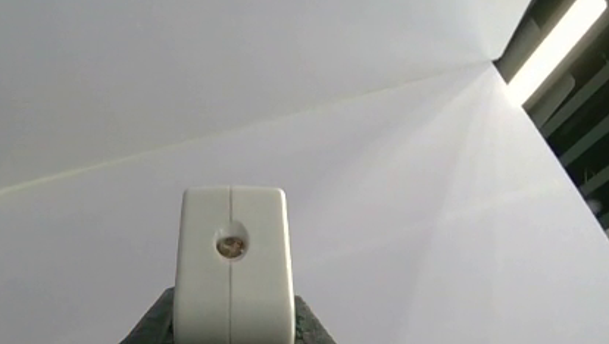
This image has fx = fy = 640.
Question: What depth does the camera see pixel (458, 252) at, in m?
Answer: 0.948 m

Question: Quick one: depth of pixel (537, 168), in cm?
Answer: 102.5 cm

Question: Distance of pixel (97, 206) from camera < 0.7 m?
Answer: no

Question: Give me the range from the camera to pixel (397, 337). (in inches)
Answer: 34.7 in

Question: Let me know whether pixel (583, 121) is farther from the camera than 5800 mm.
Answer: no

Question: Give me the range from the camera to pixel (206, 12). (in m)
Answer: 0.749 m

